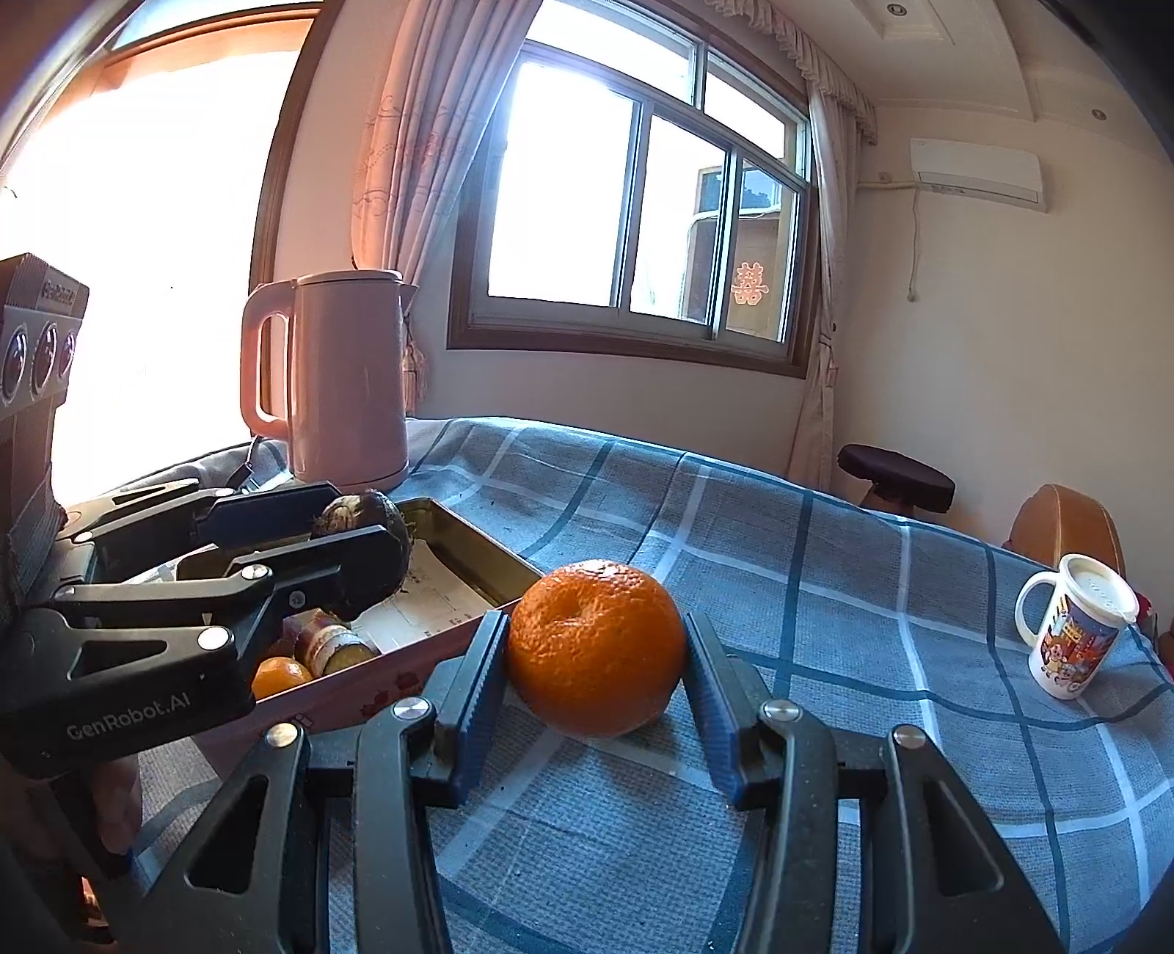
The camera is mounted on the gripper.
Which way would a fan aimed from the pink kettle at the orange at (x=596, y=634) push the air, right or left as seen by the camera? right
If you extend the line from the pink kettle through the orange at (x=596, y=634) beyond the orange at (x=596, y=634), does it keep heading left or right horizontally? right
Treating the image as a 2D array with row 0 at the bottom, is the orange at (x=596, y=634) in a higher-numbered row than the pink kettle? no
In 'the pink kettle is ___ the camera than the orange at (x=596, y=634)', which phrase, closer to or farther from, would make the sentence right? farther from
Taking image rows numbered from the top, is the row of the orange at (x=596, y=634) minus the row of the pink kettle negative or positive? positive
